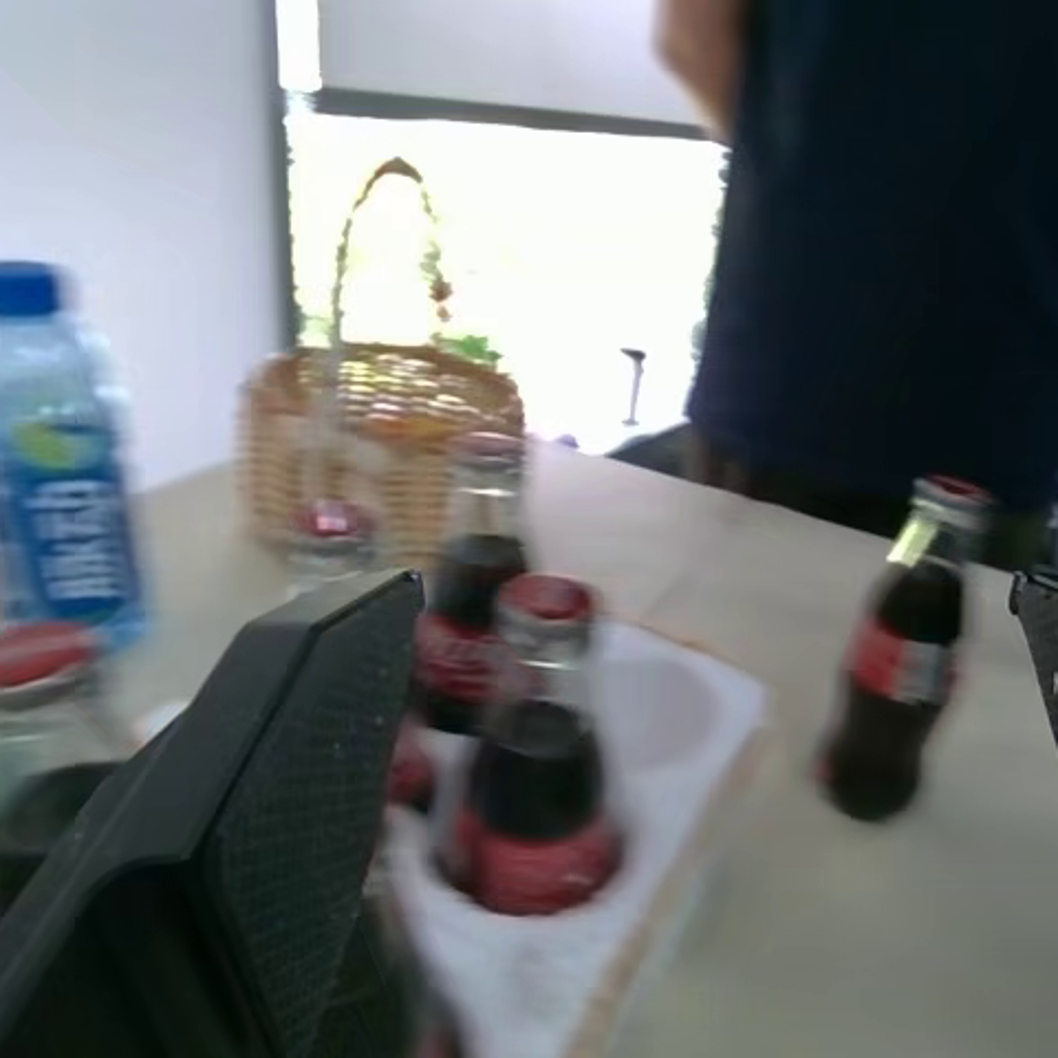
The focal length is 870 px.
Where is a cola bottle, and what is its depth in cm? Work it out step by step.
Pixel: (900, 660)
Opposite edges: (853, 635), (954, 661)
Apparent size = sqrt((954 - 853)^2 + (661 - 635)^2) = 104 px
True size ≈ 4.6 cm
Distance from the camera = focal length * true size / apparent size = 870 * 4.6 / 104 = 38.5 cm
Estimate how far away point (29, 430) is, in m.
0.412
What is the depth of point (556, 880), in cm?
25.3
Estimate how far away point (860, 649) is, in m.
0.398
